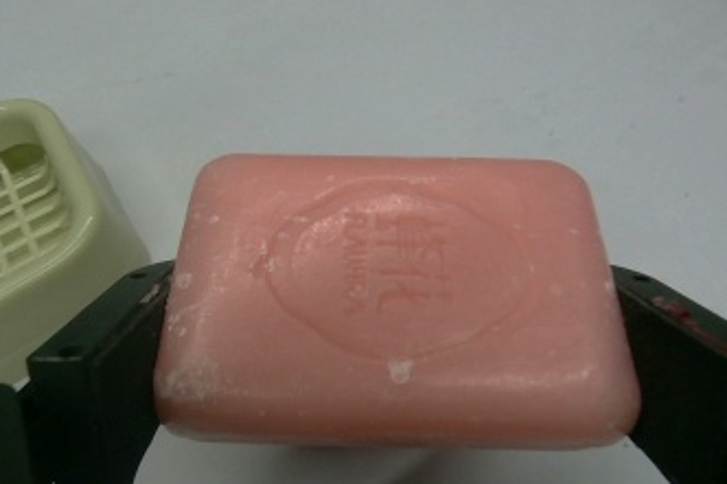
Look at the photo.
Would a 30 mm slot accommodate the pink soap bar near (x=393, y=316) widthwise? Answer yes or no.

no

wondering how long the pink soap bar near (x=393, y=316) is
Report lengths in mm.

71

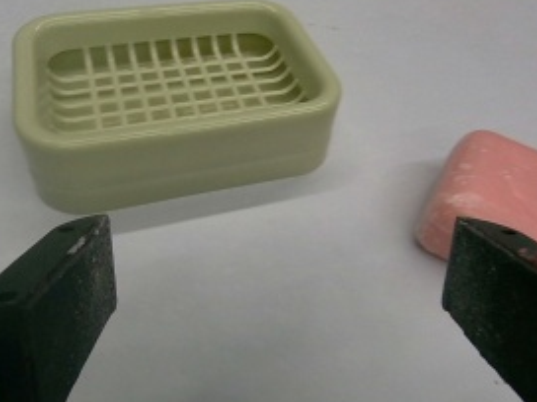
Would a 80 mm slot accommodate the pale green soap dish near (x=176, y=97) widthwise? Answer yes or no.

no

